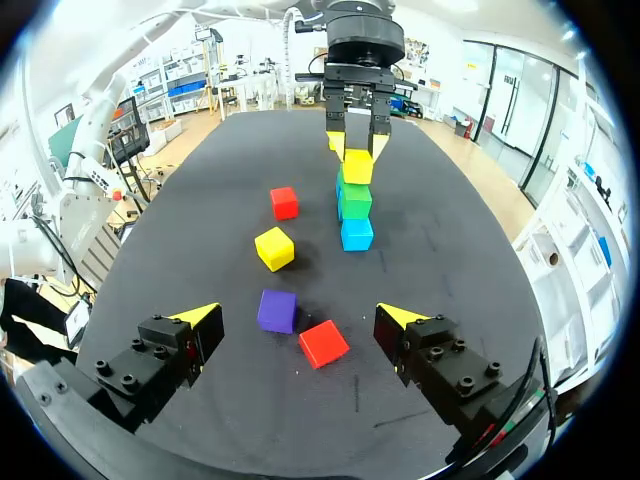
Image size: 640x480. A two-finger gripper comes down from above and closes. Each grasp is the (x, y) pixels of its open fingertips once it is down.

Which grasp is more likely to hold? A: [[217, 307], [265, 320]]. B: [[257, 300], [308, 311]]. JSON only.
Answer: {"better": "B", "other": "finger_hits_object"}

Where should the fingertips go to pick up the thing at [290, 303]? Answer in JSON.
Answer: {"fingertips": [[252, 312], [307, 320]]}

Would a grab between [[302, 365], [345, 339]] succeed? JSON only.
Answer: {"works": true}

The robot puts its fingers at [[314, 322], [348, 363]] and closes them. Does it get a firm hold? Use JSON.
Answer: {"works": true}

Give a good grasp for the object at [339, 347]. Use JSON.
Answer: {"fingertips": [[294, 362], [347, 334]]}

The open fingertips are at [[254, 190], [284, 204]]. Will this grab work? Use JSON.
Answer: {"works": false, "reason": "finger_hits_object"}

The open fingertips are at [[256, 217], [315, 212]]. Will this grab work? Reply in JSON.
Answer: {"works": true}

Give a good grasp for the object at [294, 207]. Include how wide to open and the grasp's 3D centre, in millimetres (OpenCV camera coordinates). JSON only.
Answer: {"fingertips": [[265, 211], [301, 204]], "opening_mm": 52, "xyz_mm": [-31, -34, 289]}

